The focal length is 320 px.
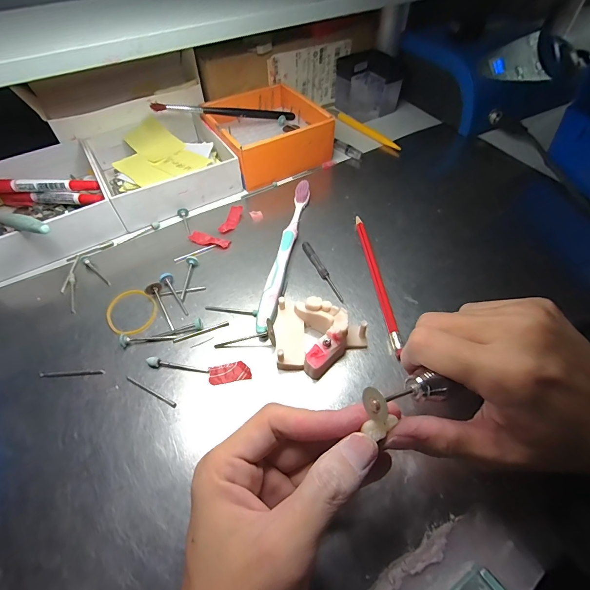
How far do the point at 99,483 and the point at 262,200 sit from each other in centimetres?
28.6

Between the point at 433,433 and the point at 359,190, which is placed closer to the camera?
the point at 433,433

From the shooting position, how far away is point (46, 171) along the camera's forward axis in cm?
35.8

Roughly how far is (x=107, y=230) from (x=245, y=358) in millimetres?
197

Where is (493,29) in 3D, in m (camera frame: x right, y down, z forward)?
(0.258, -0.346, 0.415)

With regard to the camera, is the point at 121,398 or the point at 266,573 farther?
the point at 121,398

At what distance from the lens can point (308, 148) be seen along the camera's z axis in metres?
0.362

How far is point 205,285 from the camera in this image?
27.9 cm

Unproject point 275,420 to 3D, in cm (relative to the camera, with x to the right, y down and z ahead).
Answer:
(-0.9, 5.9, 14.9)

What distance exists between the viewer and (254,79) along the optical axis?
405 millimetres

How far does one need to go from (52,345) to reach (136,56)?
0.831 ft

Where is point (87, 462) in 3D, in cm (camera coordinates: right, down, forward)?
(-12.9, 10.4, 19.8)

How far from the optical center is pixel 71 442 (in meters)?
0.206

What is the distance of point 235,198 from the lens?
361mm

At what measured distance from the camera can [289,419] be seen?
0.148m

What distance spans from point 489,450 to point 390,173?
314 mm

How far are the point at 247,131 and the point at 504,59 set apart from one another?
33.7 cm

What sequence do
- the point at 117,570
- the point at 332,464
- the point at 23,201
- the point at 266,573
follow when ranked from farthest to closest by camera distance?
the point at 23,201 > the point at 117,570 > the point at 332,464 > the point at 266,573

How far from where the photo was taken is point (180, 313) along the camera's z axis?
262 millimetres

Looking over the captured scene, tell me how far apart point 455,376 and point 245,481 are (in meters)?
0.106

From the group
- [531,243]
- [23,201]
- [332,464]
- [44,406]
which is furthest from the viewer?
[23,201]

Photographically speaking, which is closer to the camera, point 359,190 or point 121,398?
point 121,398

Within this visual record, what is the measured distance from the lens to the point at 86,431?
0.210 metres
